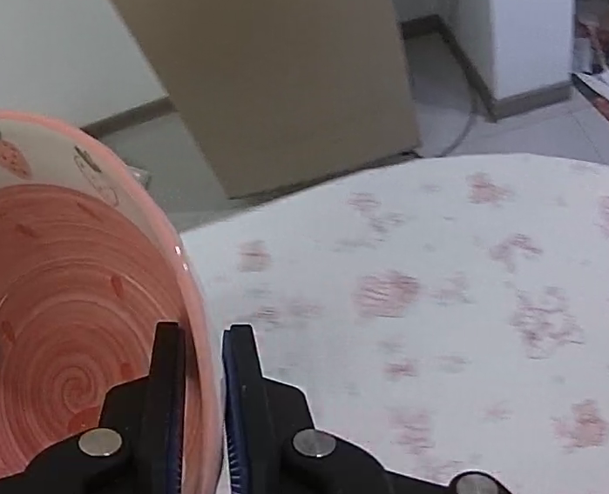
<question>What's the camera depth reading for the spot at pixel (52, 11) in cm?</question>
<answer>Roughly 132.5 centimeters.</answer>
<question>How far away from the viewer does the spot at pixel (112, 35) sit in cm?</question>
<answer>Roughly 143.3 centimeters.</answer>
<question>Is the spot at pixel (94, 172) out past 14 centimeters from the camera? Yes or no?</question>
<answer>No.</answer>
<question>Please report the distance between the lens and the spot at pixel (46, 347). In cm, please.</question>
<answer>Roughly 13.3 centimeters.</answer>
<question>Say how far the spot at pixel (94, 172) is from the spot at pixel (29, 339). In cm, please.</question>
<answer>Roughly 6.1 centimeters.</answer>
<question>Looking at this photo, what's the depth of the spot at pixel (585, 110) in cm?</question>
<answer>Roughly 125.6 centimeters.</answer>
